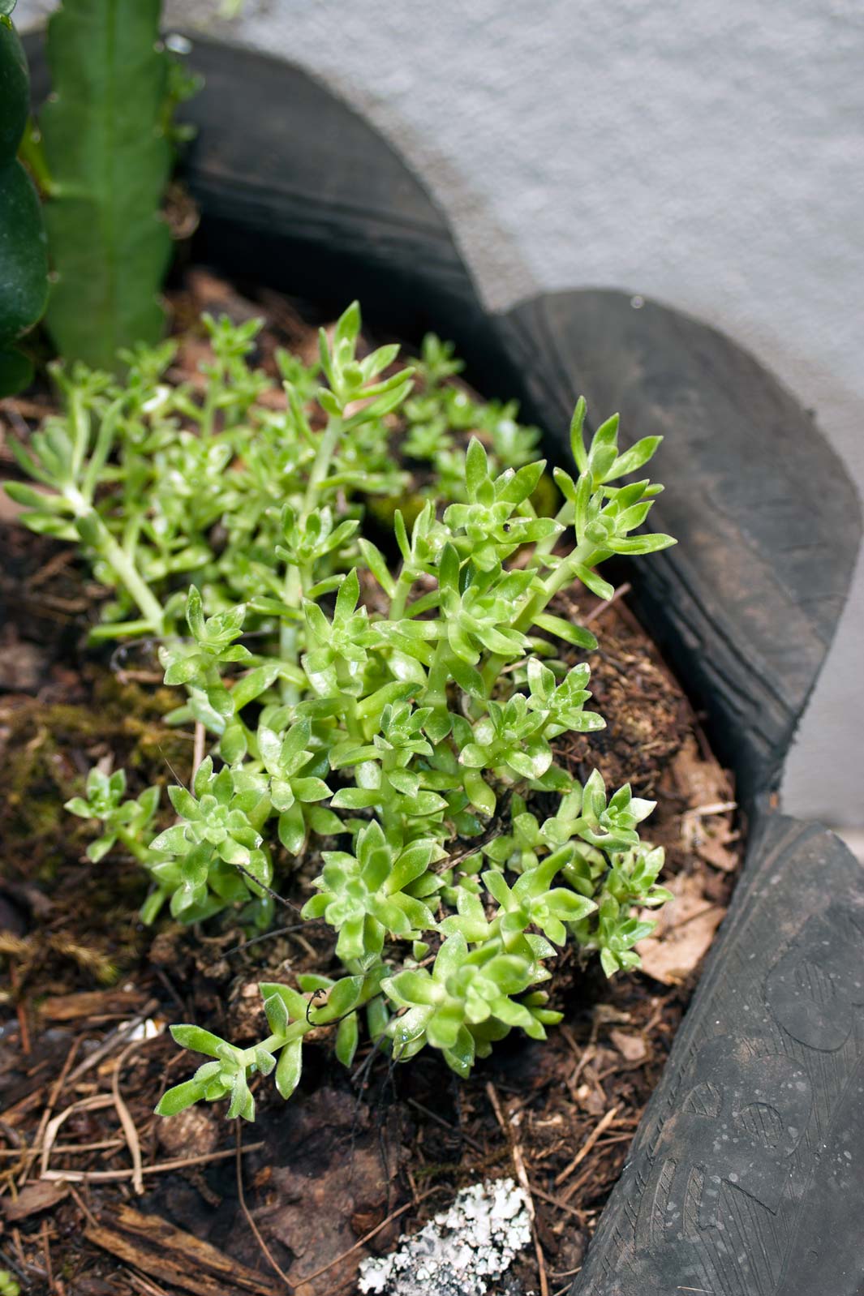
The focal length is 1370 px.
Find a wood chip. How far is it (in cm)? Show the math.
Location: (680, 932)
Endpoints: (659, 980), (701, 881)
Apparent size = √((701 − 659)² + (980 − 881)²) = 108 px
Physical size ≈ 3.0 cm
Depth = focal length × physical size ÷ apparent size = 1370 × 3.0 ÷ 108 = 38.1 cm
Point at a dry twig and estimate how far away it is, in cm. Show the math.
Location: (585, 1148)
Endpoints: (558, 1187), (615, 1107)
Apparent size = √((615 − 558)² + (1187 − 1107)²) = 98 px
Physical size ≈ 2.6 cm
Depth = focal length × physical size ÷ apparent size = 1370 × 2.6 ÷ 98 = 36.3 cm
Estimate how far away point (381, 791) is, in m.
0.341
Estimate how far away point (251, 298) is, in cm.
52.9
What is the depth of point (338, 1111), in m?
0.346
